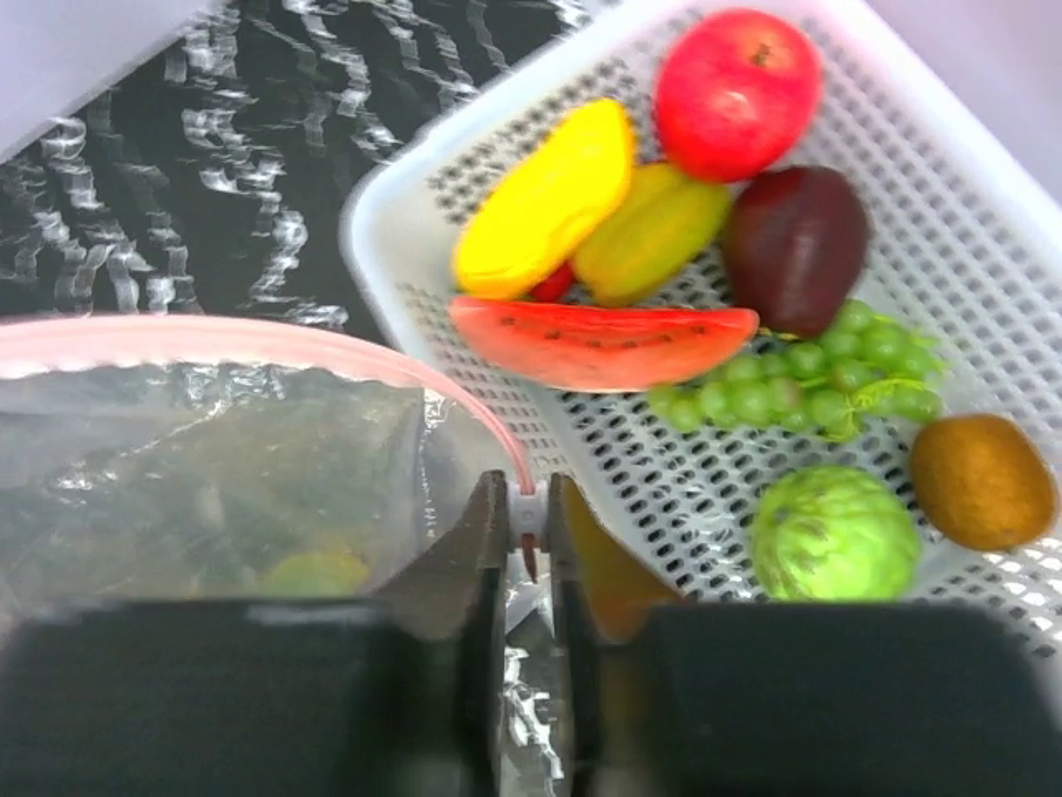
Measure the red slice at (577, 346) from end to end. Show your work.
Physical size ≈ 13.7 cm
Opposite edges: (465, 341), (733, 353)
Size in pixels = √((733 - 465)² + (353 - 341)²) = 268 px
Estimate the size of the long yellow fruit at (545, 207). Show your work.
Physical size ≈ 11.8 cm
Opposite edges: (463, 290), (629, 123)
Size in pixels = √((629 - 463)² + (290 - 123)²) = 235 px
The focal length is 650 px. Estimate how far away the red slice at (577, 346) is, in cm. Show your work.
Distance from the camera = focal length × physical size / size in pixels = 650 × 13.7 / 268 = 33.2 cm
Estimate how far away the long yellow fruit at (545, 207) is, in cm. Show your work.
Distance from the camera = focal length × physical size / size in pixels = 650 × 11.8 / 235 = 32.6 cm
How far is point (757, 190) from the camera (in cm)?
32.7
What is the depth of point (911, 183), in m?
0.305
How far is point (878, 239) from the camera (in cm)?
33.8
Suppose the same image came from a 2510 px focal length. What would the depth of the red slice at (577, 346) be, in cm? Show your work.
Distance from the camera = focal length × physical size / size in pixels = 2510 × 13.7 / 268 = 128.3 cm
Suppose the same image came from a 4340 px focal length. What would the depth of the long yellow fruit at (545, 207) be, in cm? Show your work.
Distance from the camera = focal length × physical size / size in pixels = 4340 × 11.8 / 235 = 217.9 cm
